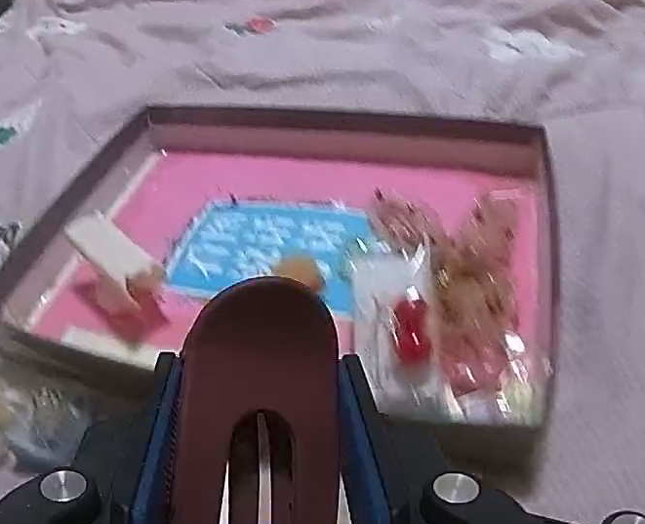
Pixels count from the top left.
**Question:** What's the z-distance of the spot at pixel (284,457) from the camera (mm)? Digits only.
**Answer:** 116

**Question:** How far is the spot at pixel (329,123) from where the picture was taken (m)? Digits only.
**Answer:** 0.417

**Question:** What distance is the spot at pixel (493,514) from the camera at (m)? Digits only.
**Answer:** 0.076

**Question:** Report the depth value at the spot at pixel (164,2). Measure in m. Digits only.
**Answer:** 0.705

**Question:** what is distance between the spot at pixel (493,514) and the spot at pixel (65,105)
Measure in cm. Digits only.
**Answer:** 54.0

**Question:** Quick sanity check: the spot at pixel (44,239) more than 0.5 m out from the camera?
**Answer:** no

